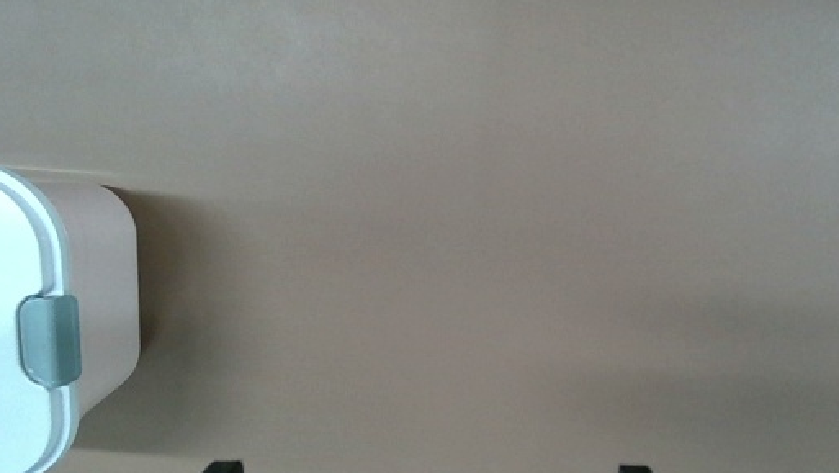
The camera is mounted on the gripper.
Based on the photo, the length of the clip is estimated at 0.067 metres.
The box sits 0.437 metres from the camera.
